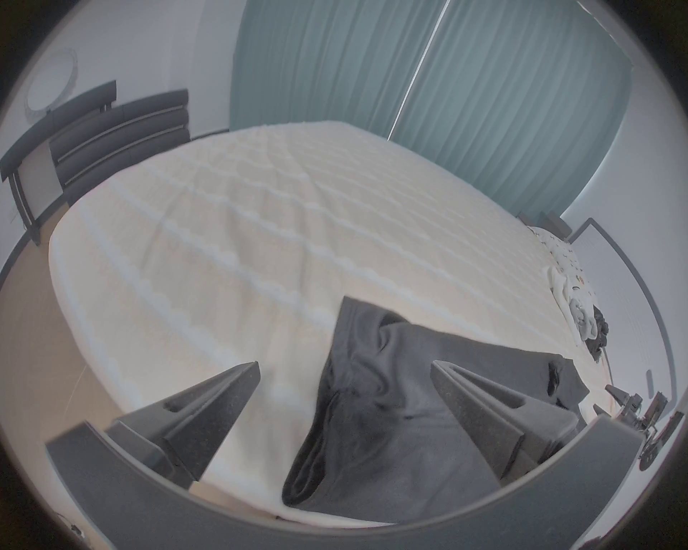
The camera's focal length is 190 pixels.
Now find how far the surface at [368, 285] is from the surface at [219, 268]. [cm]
~16.4 centimetres
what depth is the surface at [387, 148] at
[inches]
~30.8 inches
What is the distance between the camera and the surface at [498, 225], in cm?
~61.5 centimetres
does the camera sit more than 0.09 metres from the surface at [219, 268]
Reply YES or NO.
YES
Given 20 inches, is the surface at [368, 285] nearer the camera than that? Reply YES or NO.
YES
